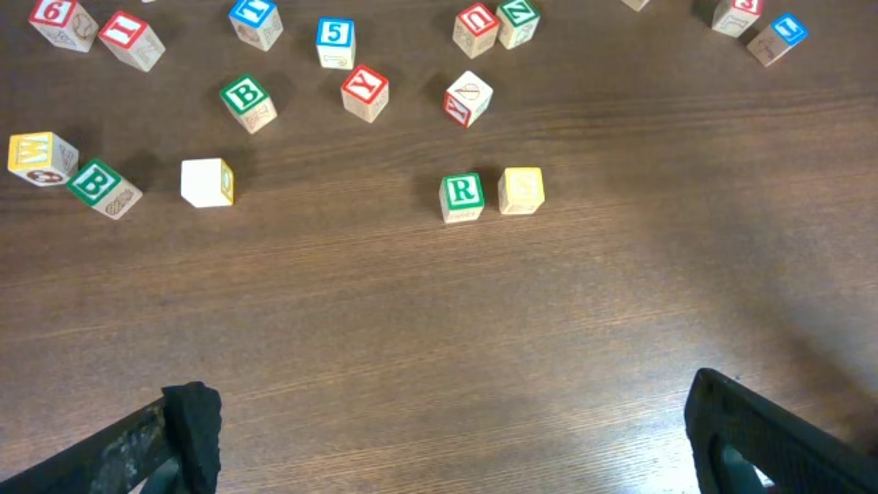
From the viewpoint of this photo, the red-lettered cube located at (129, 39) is 36.8 cm away.
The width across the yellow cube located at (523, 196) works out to 3.5 cm.
